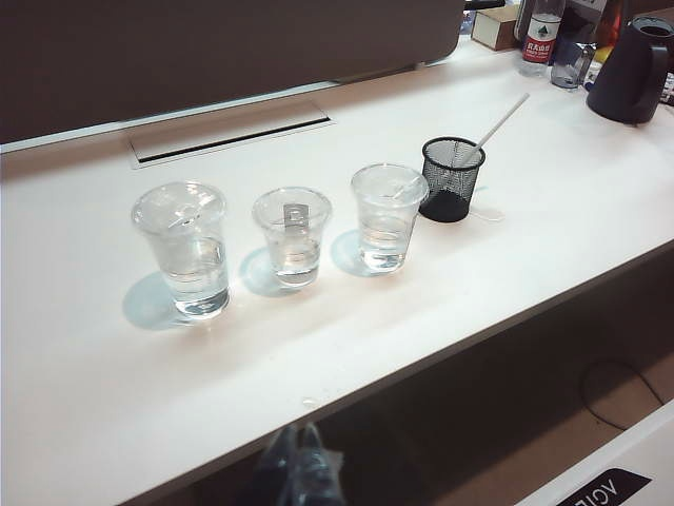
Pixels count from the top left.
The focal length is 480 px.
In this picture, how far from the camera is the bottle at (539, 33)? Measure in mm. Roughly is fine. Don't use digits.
One thousand ninety-eight millimetres

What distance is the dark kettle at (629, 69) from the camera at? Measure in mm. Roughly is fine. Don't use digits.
Nine hundred forty-six millimetres

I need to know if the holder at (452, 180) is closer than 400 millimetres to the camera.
No

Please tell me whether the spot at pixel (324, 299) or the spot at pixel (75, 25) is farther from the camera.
The spot at pixel (75, 25)

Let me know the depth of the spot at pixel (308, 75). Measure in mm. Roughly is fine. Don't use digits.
One thousand forty-one millimetres

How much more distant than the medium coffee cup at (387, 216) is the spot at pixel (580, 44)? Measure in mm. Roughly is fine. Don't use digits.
Four hundred eighty-four millimetres

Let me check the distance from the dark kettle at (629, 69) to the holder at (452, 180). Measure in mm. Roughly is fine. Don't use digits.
Five hundred forty-six millimetres

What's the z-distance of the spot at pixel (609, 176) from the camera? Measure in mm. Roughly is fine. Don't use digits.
Eight hundred forty-seven millimetres

